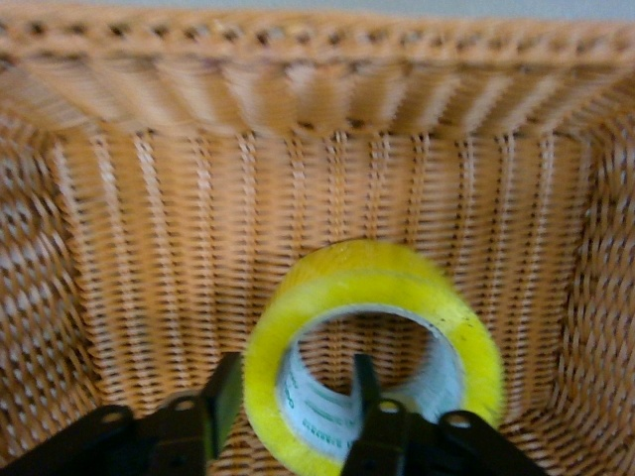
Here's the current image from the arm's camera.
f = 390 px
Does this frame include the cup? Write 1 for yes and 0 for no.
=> 0
